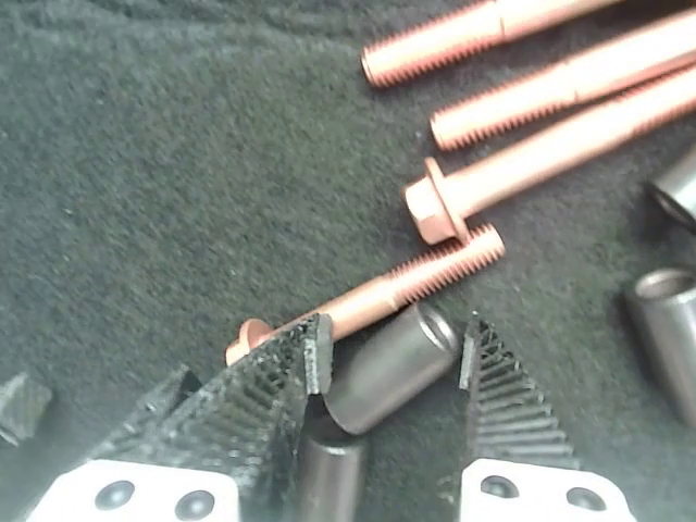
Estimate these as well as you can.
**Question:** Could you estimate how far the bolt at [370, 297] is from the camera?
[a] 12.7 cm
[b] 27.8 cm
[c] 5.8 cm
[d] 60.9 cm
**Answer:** [a]

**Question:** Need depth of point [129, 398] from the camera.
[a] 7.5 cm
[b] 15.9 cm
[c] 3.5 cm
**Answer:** [b]

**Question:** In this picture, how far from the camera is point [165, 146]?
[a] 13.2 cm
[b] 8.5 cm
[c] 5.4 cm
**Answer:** [a]

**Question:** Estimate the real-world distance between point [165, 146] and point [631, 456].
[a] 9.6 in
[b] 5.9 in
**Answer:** [b]

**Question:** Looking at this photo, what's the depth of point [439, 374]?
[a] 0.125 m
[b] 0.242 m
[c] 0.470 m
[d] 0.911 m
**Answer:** [a]

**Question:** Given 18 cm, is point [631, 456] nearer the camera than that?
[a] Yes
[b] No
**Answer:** [a]

